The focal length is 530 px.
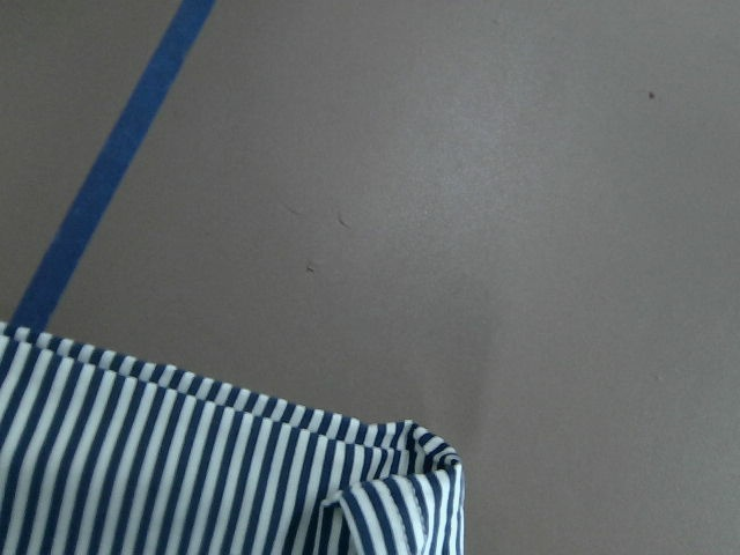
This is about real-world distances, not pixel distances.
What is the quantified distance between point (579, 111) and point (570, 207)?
44mm

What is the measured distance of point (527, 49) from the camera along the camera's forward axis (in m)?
0.228

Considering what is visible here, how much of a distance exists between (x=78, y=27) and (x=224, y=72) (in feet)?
0.159

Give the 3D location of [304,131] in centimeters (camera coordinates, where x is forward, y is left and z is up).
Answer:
(19.5, 2.4, 5.3)

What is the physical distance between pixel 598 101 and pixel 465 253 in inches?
3.85

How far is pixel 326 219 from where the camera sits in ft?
0.630

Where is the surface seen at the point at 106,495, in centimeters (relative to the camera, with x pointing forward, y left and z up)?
(15.3, 7.6, -6.3)

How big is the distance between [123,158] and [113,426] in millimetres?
85

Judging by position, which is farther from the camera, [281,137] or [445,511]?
[281,137]

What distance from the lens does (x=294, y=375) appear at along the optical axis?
18.0 cm

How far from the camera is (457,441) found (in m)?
0.193

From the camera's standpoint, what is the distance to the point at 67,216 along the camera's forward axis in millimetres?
168

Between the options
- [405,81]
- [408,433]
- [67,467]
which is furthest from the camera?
[405,81]

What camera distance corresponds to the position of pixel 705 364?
0.755 feet

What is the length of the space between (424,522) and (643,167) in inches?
7.06

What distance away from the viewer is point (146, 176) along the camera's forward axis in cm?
17.7

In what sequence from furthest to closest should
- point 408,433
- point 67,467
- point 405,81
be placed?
point 405,81
point 408,433
point 67,467

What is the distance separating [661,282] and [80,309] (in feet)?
0.737

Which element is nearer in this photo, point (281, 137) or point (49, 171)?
point (49, 171)

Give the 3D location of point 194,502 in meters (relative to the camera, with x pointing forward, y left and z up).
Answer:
(0.158, 0.052, -0.067)

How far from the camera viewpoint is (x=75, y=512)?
150mm

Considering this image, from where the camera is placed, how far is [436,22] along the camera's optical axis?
21.7cm

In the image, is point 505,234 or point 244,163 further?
point 505,234
